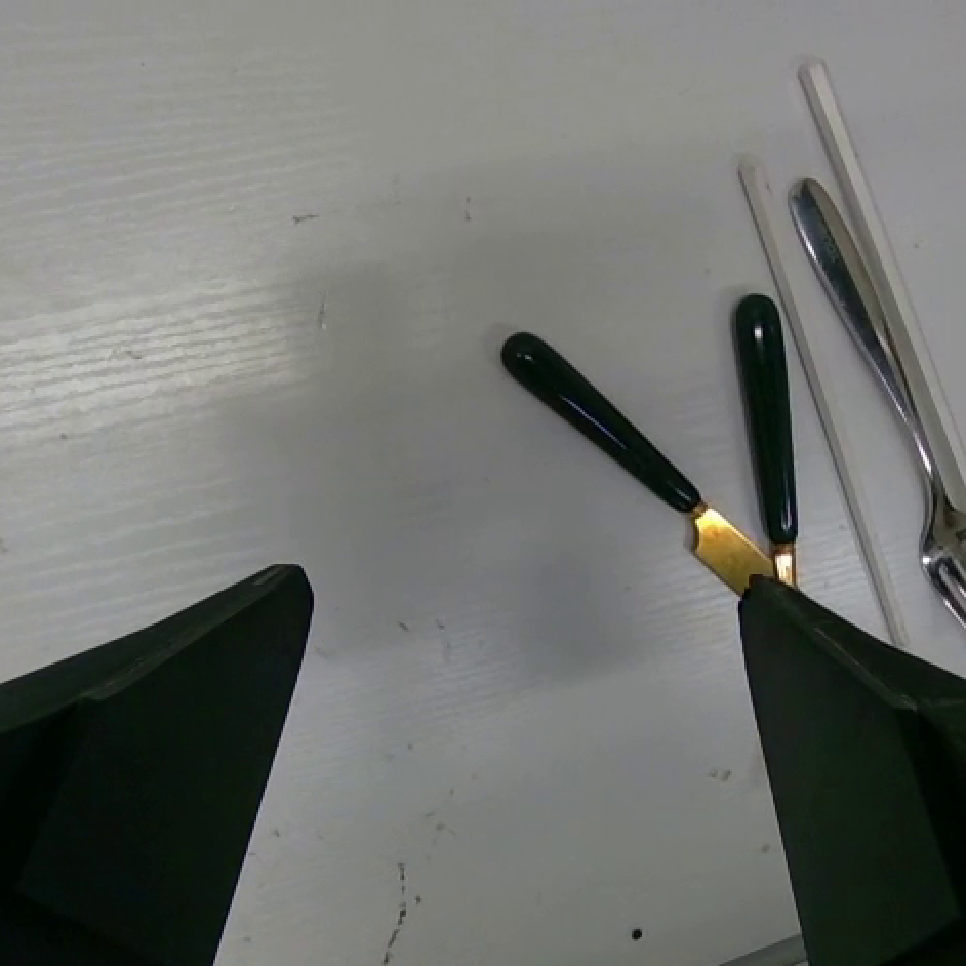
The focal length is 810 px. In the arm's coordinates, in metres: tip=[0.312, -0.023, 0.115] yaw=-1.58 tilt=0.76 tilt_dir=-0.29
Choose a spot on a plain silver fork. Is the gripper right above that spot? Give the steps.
Plain silver fork: pixel (954, 565)
Where the gripper would land: (446, 501)
Gap right in the image ≈ 0.192 m
Gap up in the image ≈ -0.030 m
Image right, in the arm's axes = (cos(yaw), sin(yaw)) = (cos(-1.58), sin(-1.58)) = (-0.009, -1.000)
Image up, in the arm's axes = (-sin(yaw), cos(yaw)) = (1.000, -0.009)
Move = gap right × image right + gap up × image up = 0.192 × (-0.009, -1.000) + (-0.030) × (1.000, -0.009) = (-0.032, -0.192) m
Goal = tip + move = (0.312, -0.023) + (-0.032, -0.192) = (0.280, -0.215) m
Length of the move = √((-0.032)² + (-0.192)²) = 0.195 m
Lined up (within 0.02 m)? 0.195 ≥ 0.02, so no
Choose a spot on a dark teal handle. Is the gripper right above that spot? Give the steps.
Dark teal handle: pixel (759, 337)
Where the gripper would land: (446, 501)
Gap right in the image ≈ 0.100 m
Gap up in the image ≈ 0.052 m
Image right, in the arm's axes = (cos(yaw), sin(yaw)) = (cos(-1.58), sin(-1.58)) = (-0.009, -1.000)
Image up, in the arm's axes = (-sin(yaw), cos(yaw)) = (1.000, -0.009)
Move = gap right × image right + gap up × image up = 0.100 × (-0.009, -1.000) + 0.052 × (1.000, -0.009) = (0.051, -0.100) m
Goal = tip + move = (0.312, -0.023) + (0.051, -0.100) = (0.363, -0.123) m
Length of the move = √(0.051² + (-0.100)²) = 0.112 m
Lined up (within 0.02 m)? 0.112 ≥ 0.02, so no
